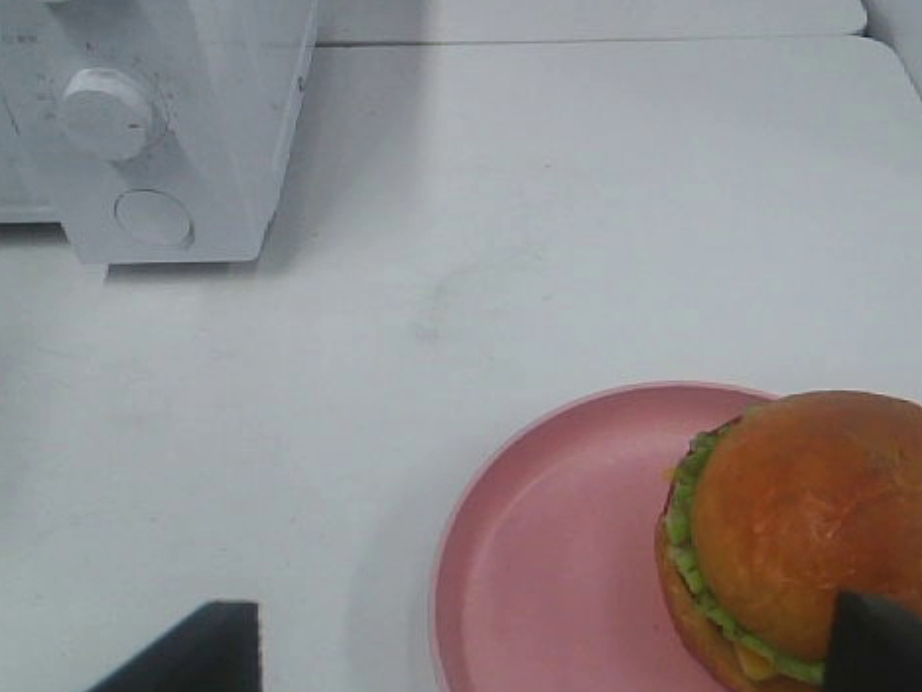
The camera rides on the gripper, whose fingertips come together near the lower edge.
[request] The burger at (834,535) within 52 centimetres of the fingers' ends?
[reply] yes
